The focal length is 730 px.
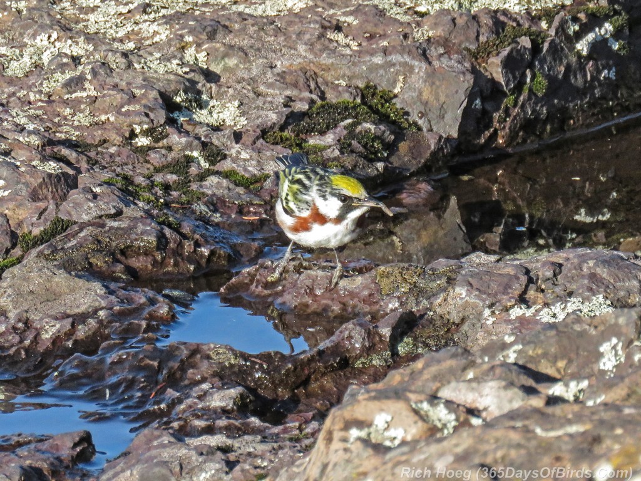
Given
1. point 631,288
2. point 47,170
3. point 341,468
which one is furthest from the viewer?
point 47,170

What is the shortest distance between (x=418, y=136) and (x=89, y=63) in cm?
512

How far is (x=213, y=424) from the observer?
16.1 ft

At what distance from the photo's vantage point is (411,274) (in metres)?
6.77

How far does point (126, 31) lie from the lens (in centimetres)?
1223

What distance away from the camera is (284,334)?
689cm

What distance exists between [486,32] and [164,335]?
7.78 metres

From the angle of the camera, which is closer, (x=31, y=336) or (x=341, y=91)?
(x=31, y=336)

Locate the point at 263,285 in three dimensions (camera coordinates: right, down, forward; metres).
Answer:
(-0.58, 0.46, 7.47)

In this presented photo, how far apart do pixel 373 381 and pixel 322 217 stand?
2.11 metres

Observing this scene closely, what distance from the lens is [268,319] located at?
7.15 meters

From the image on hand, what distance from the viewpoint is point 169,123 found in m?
10.5

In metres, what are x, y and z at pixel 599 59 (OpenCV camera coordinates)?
(4.94, -3.21, 12.98)

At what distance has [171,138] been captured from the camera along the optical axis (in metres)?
10.2

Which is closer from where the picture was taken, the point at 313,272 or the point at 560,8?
the point at 313,272

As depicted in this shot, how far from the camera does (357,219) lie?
7441mm

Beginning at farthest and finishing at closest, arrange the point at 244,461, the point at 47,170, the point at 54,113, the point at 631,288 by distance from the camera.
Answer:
1. the point at 54,113
2. the point at 47,170
3. the point at 631,288
4. the point at 244,461

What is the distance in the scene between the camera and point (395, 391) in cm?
312

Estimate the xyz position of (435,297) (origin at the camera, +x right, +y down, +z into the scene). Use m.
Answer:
(0.99, 0.49, 6.32)

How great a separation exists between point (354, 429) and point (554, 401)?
82cm

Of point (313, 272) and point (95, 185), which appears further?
point (95, 185)

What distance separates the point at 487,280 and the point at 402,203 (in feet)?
13.4

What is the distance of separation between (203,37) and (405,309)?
7.09 meters
